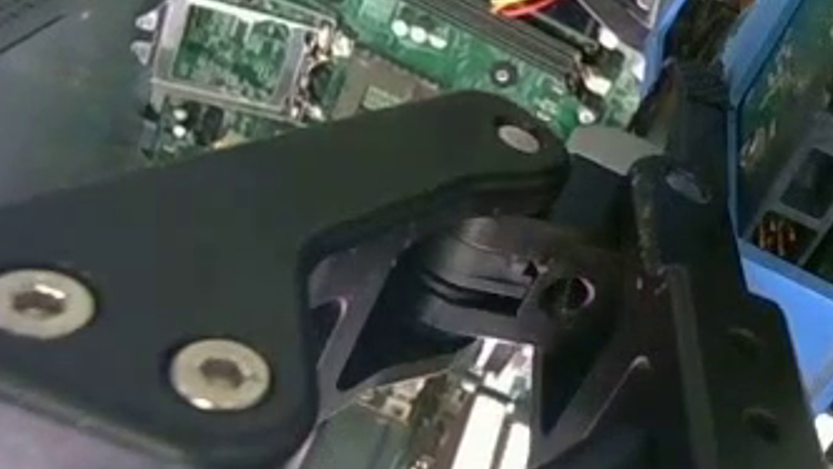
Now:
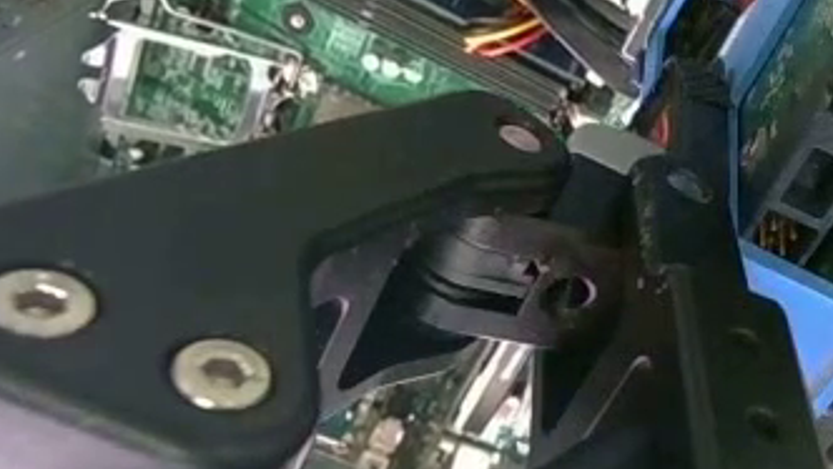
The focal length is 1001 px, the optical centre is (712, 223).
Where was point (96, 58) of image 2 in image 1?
[149, 23]
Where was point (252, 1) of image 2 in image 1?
out of view
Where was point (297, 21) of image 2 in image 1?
out of view
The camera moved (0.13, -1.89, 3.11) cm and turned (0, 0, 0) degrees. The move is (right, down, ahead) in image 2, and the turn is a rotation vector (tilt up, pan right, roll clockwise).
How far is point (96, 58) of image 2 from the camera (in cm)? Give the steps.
In image 1: (149, 23)
Lens distortion: too large to triangulate
Depth ≈ 34.8 cm
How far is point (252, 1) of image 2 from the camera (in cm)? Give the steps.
In image 1: out of view, so can't triangulate
Depth ≈ 36.5 cm
